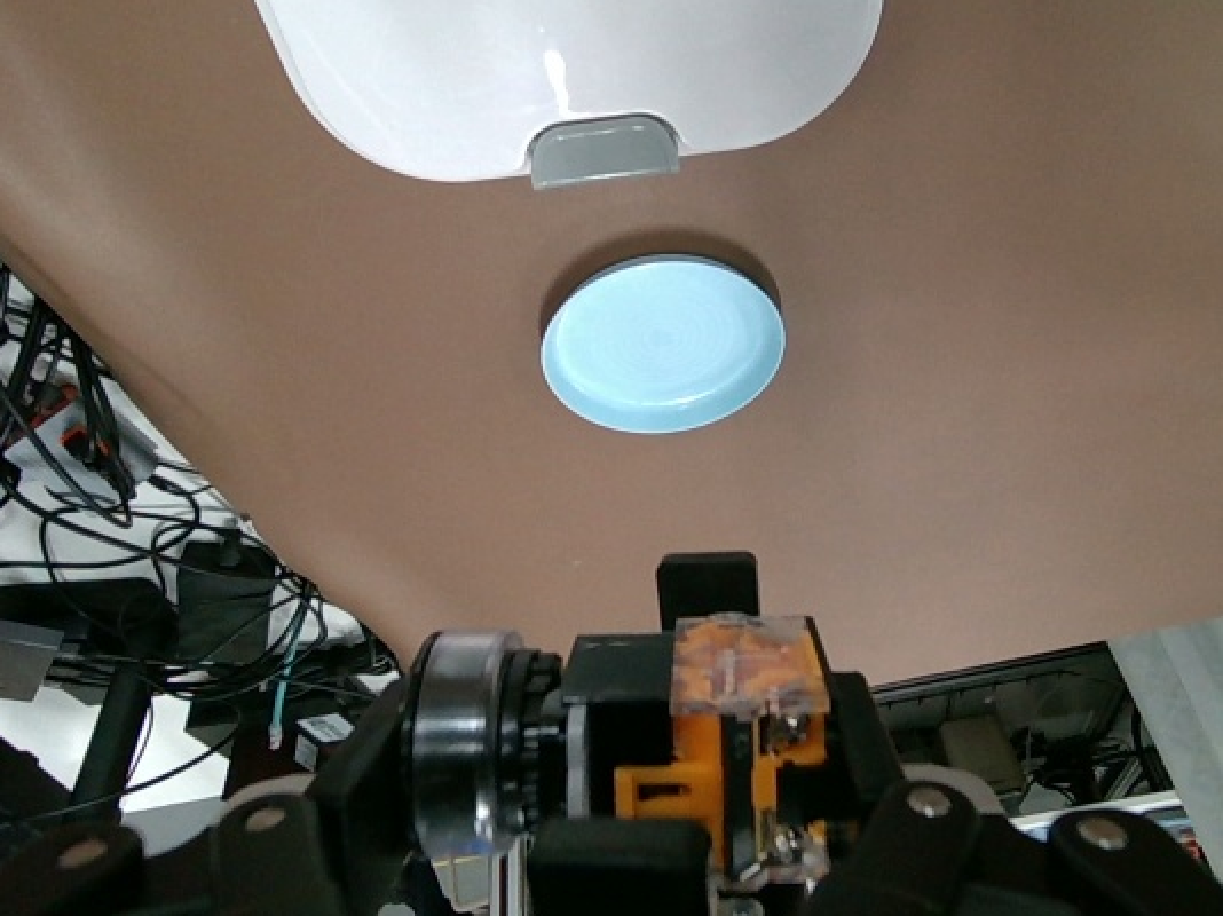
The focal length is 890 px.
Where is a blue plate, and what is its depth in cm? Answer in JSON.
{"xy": [669, 340], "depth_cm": 69.1}
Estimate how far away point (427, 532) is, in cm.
85.6
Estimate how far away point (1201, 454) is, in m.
0.915
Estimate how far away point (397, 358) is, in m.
0.679
